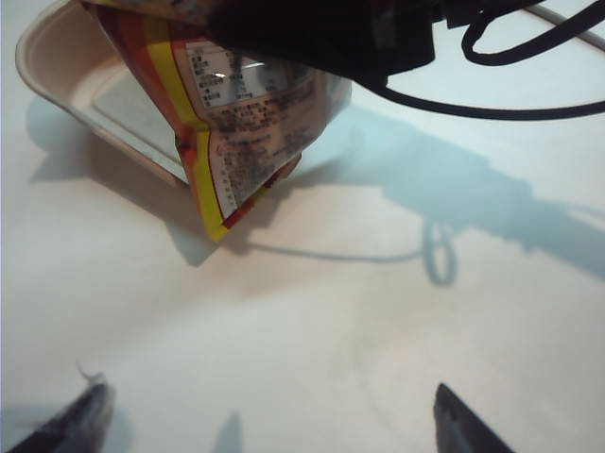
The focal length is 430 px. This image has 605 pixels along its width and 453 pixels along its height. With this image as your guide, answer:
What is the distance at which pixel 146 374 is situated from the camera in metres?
0.270

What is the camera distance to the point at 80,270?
0.963 ft

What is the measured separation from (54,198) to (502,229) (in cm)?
33.0

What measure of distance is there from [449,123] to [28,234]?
0.331m

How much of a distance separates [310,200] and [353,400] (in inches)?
5.61

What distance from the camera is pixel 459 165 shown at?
34.2cm

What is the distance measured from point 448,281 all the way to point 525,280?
5.5 cm

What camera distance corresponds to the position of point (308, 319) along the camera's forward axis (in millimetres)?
288

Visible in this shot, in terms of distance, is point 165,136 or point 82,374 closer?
point 82,374

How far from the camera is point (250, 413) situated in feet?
0.865

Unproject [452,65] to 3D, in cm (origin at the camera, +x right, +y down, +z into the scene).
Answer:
(12.6, -14.4, 38.3)

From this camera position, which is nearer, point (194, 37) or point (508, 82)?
point (194, 37)

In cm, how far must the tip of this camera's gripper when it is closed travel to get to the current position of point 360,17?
14.1

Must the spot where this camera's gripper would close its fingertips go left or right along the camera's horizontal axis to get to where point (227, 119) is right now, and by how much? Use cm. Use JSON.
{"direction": "left", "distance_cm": 3.0}

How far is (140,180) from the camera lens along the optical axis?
1.058ft

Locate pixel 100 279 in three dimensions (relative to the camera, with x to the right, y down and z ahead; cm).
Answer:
(-14.2, 3.5, 29.2)

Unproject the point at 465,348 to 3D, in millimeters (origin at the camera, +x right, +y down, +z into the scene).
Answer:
(103, 80, 286)

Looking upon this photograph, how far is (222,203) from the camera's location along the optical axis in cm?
23.6

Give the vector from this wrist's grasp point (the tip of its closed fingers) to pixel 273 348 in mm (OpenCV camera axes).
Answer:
(-15, 41, 185)

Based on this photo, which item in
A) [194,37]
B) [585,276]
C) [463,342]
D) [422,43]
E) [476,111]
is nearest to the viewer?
[422,43]

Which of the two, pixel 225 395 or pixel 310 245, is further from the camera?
pixel 310 245

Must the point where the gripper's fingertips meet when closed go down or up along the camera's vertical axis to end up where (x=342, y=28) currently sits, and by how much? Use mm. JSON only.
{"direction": "up", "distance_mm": 117}

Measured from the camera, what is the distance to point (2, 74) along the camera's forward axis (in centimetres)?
35.5

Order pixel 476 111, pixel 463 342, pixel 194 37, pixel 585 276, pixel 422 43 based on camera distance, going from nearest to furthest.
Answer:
pixel 422 43
pixel 194 37
pixel 463 342
pixel 585 276
pixel 476 111

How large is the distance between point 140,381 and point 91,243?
0.103 meters

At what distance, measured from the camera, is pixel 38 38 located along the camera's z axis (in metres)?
0.294
